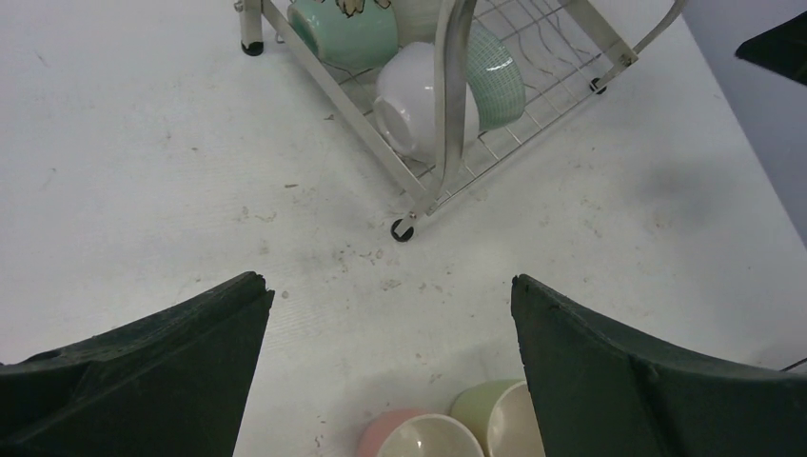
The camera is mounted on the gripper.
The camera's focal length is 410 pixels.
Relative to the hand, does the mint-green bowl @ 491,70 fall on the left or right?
Should be right.
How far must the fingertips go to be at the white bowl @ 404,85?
It measures 24 cm.
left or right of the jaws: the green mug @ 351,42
The green mug @ 351,42? left.
